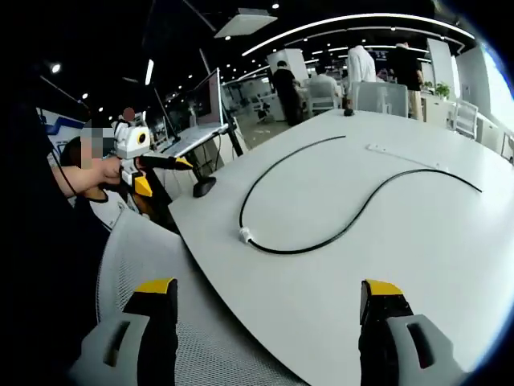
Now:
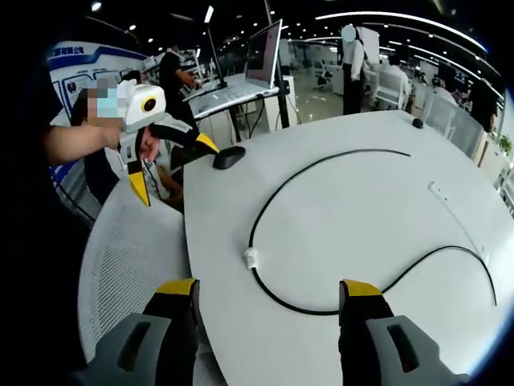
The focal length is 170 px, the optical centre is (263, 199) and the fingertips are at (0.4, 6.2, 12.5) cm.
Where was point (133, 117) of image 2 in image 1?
[132, 146]
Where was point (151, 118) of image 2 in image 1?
[142, 150]
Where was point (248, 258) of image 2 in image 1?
[243, 234]
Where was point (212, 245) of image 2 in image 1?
[211, 241]
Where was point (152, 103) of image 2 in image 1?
[143, 137]
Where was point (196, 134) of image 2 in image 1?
[174, 158]
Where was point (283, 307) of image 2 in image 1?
[283, 255]
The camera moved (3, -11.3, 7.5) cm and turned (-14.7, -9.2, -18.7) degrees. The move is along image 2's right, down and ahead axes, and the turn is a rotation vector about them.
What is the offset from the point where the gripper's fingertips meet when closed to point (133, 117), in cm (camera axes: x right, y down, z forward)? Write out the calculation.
Match in image 1: (132, 146)
Lens distortion: too large to triangulate
Depth ~ 16.5 cm
Right of the camera ~ -18.3 cm
Down from the camera ~ -11.6 cm
From the fingertips = (right, down, depth) - fingertips = (-18.3, -11.6, 16.5) - (0.4, 6.2, 12.5) = (-18.7, -17.8, 4.0) cm
Would the fingertips close on that exact spot? no
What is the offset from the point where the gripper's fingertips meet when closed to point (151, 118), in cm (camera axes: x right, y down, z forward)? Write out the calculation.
Match in image 1: (142, 150)
Lens distortion: large, but it mostly cancels out here
With the camera's turn undone = (142, 150) rotated by (14.7, 9.2, 18.7) degrees = (195, 70)
Shift in y = 70 - 118 = -48 px
Pixels from centre = 70 - 199 = -129 px
Depth = (focal length * move down - pixels from centre * move ahead) / shift = (170 * (-11.3) - (-129) * 7.5) / (-48) = (-1921 - (-967.5)) / (-48) = -953.5 / (-48) = 19.9 cm
Right of the camera ~ -17.4 cm
Down from the camera ~ -12.6 cm
From the fingertips = (right, down, depth) - fingertips = (-17.4, -12.6, 19.9) - (0.4, 6.2, 12.5) = (-17.8, -18.8, 7.4) cm
Would the fingertips close on that exact spot? no
